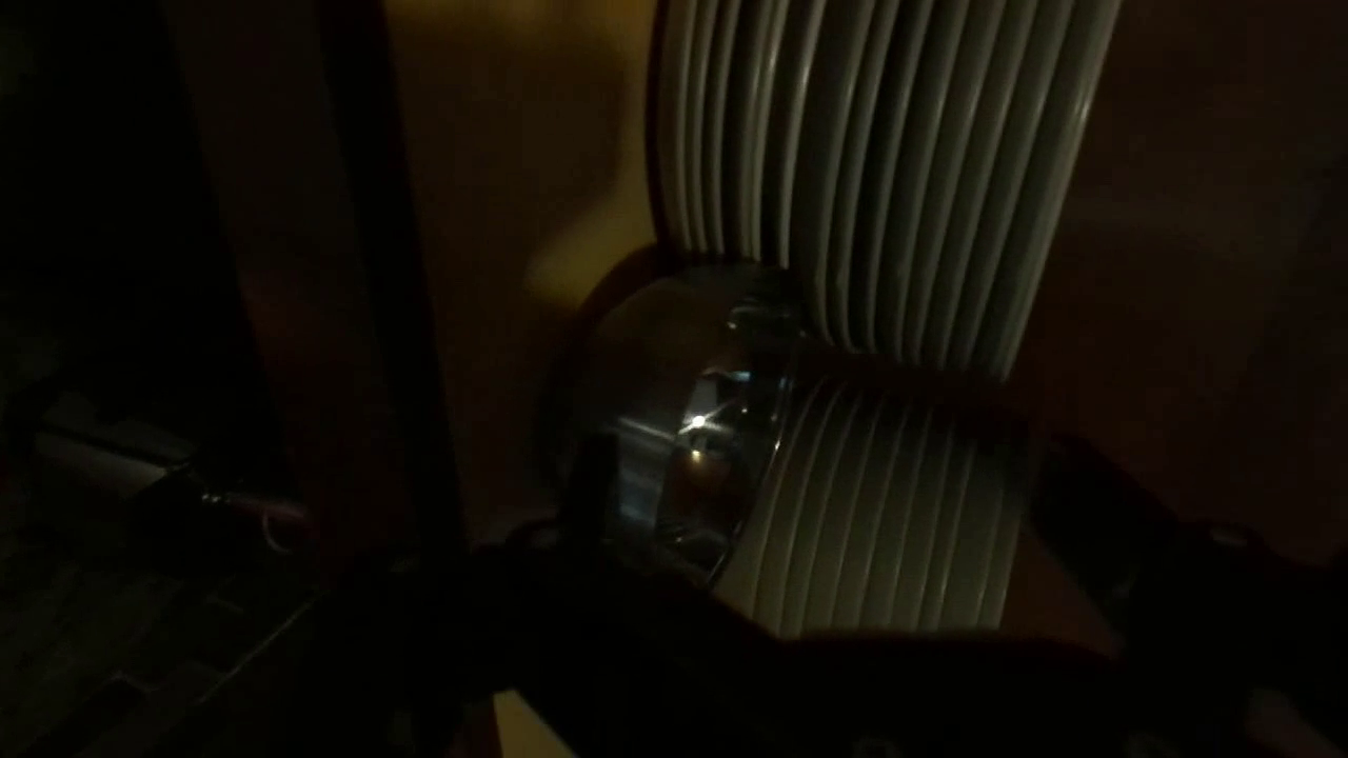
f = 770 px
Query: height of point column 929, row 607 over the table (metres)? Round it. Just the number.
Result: 0.13
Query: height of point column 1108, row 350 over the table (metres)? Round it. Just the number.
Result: 0.22
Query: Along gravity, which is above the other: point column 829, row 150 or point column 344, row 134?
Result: point column 829, row 150
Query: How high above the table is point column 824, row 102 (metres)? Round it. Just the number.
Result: 0.07
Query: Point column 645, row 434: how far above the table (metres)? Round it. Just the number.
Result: 0.04
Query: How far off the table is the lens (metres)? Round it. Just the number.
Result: 0.11
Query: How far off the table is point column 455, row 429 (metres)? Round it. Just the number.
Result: 0.00
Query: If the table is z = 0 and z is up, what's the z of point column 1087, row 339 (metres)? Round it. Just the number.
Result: 0.20
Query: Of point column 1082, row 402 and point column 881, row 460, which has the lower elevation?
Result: point column 881, row 460
